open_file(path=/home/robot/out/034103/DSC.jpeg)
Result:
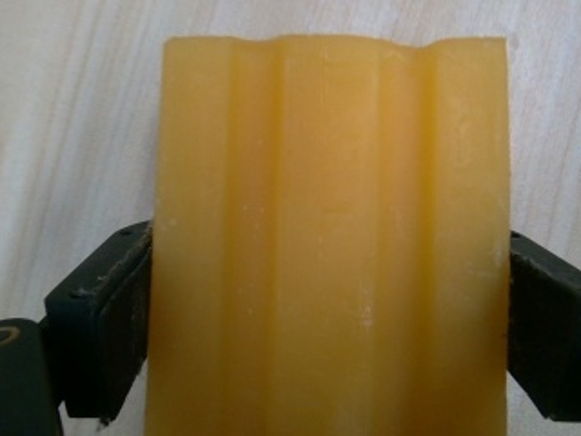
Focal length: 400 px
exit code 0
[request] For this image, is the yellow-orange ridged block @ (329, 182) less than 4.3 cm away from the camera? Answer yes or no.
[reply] no
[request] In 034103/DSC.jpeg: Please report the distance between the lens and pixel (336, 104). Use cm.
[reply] 7.2 cm
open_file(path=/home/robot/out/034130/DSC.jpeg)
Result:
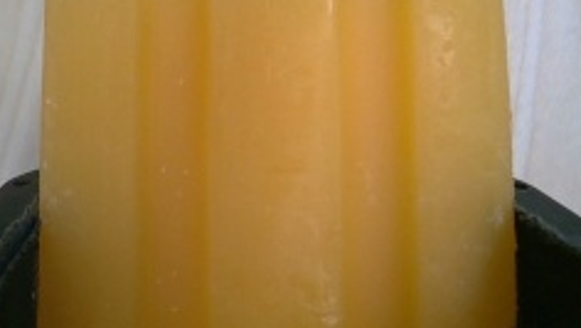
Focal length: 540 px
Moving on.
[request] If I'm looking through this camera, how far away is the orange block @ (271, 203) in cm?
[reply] 7.4 cm
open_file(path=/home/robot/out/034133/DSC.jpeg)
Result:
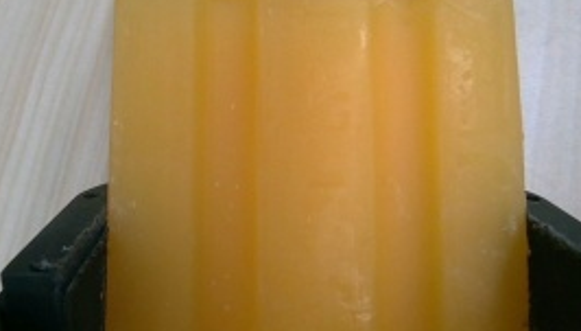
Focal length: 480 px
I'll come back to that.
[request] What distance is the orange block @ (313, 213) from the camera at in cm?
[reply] 7.4 cm
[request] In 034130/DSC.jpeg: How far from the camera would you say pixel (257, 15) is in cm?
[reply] 7.6 cm
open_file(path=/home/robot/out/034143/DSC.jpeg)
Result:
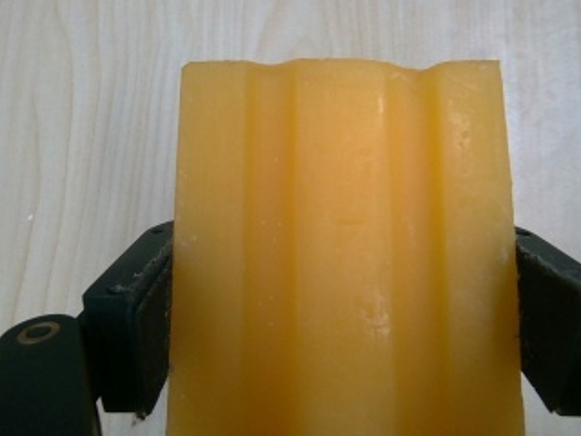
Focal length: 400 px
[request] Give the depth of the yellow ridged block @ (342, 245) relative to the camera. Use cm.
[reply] 7.4 cm
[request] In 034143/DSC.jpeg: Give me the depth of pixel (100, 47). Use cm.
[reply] 20.6 cm
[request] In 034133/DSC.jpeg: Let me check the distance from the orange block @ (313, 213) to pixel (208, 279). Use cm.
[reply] 2.0 cm
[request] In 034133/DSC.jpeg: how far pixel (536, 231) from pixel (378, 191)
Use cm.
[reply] 2.7 cm
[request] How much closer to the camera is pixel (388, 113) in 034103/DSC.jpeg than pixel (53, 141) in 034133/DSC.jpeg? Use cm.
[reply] 12.4 cm
